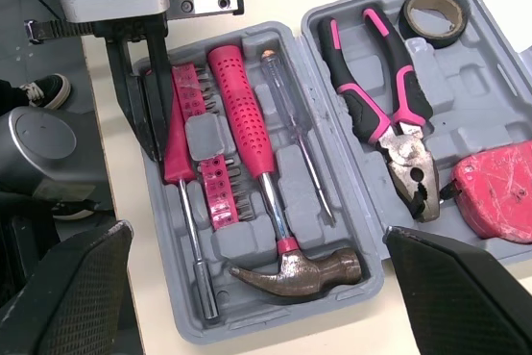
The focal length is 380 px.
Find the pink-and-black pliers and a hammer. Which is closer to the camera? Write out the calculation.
Pink-and-black pliers: at (397, 137), depth ~ 22.6 cm
Hammer: at (302, 276), depth ~ 20.5 cm
Comparison: 20.5 < 22.6
Closer: hammer
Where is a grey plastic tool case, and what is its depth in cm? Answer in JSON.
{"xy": [479, 87], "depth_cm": 24.1}
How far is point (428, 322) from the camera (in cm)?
8.2
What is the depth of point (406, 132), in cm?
22.6
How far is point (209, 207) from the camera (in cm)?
22.6
